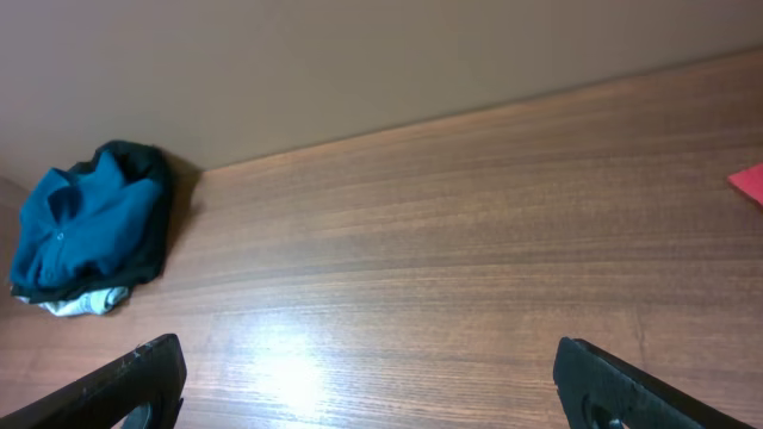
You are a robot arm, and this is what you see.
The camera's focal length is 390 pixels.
1. Determine whether the red fabric at x=748, y=179 is within 90 cm of the end-effector fingertips. Answer yes or no.
yes
